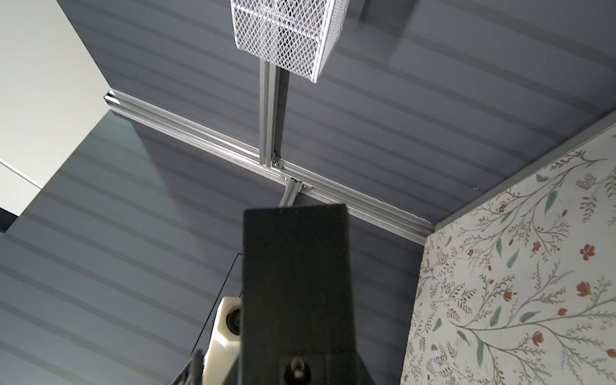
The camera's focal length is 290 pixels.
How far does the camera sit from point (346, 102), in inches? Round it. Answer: 21 inches
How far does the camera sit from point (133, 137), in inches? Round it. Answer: 31 inches
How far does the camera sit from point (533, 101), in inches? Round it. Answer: 16 inches
